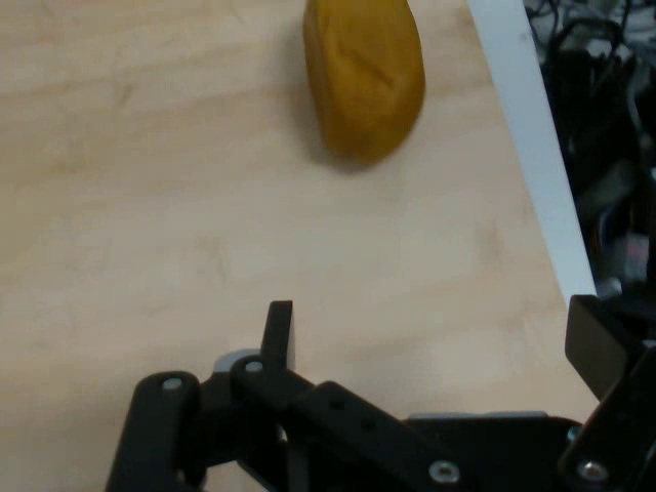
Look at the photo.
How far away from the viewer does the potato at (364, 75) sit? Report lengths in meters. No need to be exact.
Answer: The camera is 0.27 meters from the potato at (364, 75).
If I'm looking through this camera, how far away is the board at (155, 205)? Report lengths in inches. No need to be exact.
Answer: The depth is 12 inches.
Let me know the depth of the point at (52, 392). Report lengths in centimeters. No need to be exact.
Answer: I'd say 27 centimeters.
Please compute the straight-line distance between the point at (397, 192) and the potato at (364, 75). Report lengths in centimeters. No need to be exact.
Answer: 6 centimeters
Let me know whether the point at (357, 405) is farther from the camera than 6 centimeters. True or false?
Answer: true
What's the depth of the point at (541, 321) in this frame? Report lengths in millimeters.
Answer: Maybe 292 millimeters.
